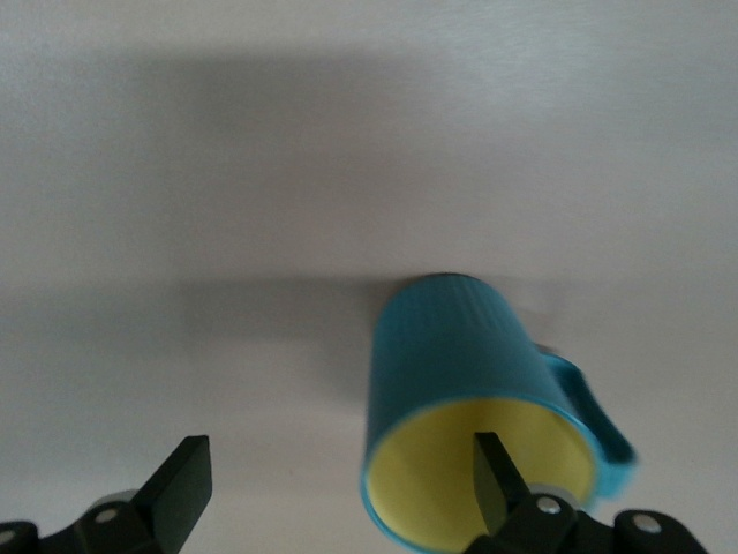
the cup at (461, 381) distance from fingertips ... 54 mm
